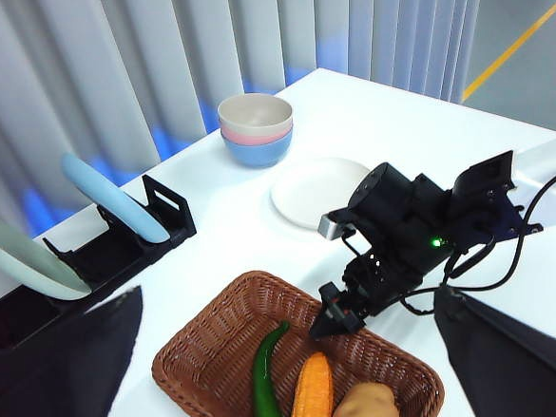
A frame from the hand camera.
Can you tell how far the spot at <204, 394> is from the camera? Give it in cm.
52.2 cm.
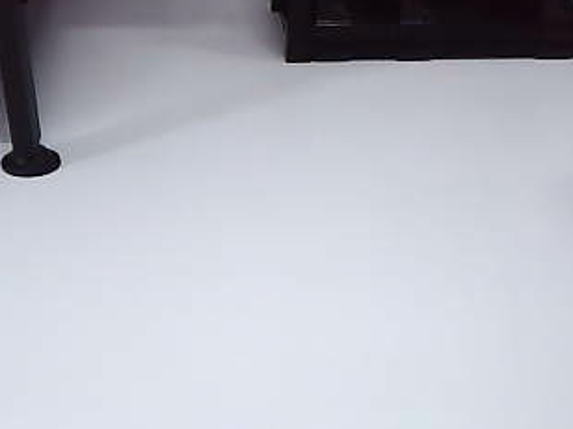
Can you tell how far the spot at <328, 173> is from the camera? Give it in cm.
43.0 cm.
